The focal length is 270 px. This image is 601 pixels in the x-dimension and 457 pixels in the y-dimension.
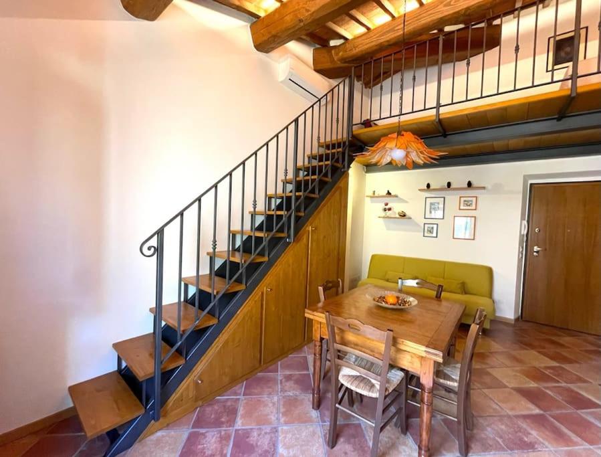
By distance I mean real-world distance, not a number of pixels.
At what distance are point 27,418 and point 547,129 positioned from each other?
4674 mm

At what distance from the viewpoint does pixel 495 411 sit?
2074 mm

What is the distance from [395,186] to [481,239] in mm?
1616

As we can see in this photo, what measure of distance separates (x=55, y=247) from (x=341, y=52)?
3759mm

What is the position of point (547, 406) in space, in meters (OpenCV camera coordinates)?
(1.97, 1.42, 2.15)

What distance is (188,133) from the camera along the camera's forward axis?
258cm

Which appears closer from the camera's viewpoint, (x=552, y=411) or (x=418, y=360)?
(x=418, y=360)

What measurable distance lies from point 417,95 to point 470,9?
2276mm

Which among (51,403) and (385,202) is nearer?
(51,403)

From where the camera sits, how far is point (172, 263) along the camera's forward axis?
2482 mm

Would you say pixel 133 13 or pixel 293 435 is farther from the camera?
pixel 133 13

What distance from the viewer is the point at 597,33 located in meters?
3.32

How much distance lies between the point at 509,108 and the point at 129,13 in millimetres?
3261

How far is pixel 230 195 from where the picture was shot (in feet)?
6.98

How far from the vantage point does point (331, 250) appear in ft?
10.5

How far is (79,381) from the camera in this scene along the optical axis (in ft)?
6.53

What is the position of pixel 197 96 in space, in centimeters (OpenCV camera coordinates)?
(-101, -129, 264)

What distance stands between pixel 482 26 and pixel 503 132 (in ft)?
6.71

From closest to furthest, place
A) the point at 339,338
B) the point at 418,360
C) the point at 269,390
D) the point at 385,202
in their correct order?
the point at 418,360
the point at 339,338
the point at 269,390
the point at 385,202

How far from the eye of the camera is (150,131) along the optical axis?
2.33 m

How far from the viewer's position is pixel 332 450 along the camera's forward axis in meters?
1.68

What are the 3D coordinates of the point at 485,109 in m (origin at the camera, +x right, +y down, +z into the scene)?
(1.67, -1.07, 2.42)

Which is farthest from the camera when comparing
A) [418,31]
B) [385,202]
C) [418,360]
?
[385,202]
